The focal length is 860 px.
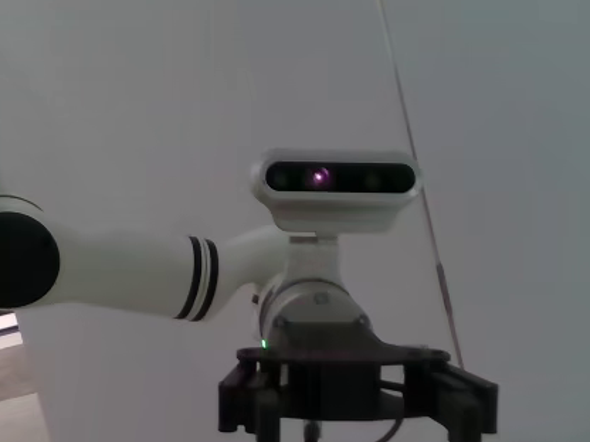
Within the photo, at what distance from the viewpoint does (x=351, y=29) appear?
74.7 cm

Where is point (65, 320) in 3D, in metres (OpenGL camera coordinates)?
(-0.210, -0.092, -0.776)

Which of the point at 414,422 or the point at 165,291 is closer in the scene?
the point at 165,291

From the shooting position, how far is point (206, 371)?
0.775 metres

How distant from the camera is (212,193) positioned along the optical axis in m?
0.764

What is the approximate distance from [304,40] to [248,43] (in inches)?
1.88

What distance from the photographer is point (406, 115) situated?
2.469 ft

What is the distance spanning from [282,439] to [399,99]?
321 mm

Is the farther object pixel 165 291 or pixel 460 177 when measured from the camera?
pixel 460 177

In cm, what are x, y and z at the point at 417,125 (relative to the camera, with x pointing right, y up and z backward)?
(10.5, 8.2, -75.3)

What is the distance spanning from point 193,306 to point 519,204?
0.342m

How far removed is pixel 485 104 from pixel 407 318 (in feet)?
0.645

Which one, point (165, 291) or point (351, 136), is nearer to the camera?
point (165, 291)

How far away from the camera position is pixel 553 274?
0.759 meters

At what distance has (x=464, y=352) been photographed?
768 millimetres

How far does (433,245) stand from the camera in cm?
76.3

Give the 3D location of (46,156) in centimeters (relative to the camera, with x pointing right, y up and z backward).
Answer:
(-22.3, 5.8, -76.2)

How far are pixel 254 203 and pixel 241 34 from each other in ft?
0.479

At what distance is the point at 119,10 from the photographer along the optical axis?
29.42 inches

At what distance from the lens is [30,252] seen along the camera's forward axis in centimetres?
45.9

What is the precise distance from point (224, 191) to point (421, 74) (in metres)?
0.197
